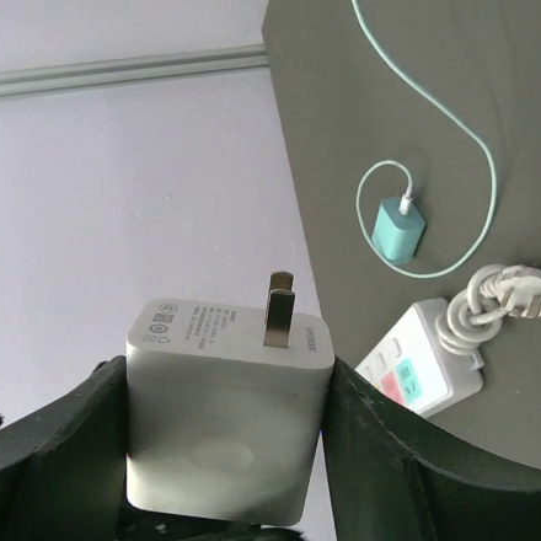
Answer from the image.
- Would the robot find the white adapter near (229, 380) too wide for its fingers, which open to 0.1 m? True or false?
- false
- Determine if the white adapter sits right or left of the teal charger in the picture.
- left
- Quick one: in the image, is the teal charger down or up from the white adapter?
- up
- Relative to where the teal charger is, is the white adapter farther from the lens or closer to it?
- closer
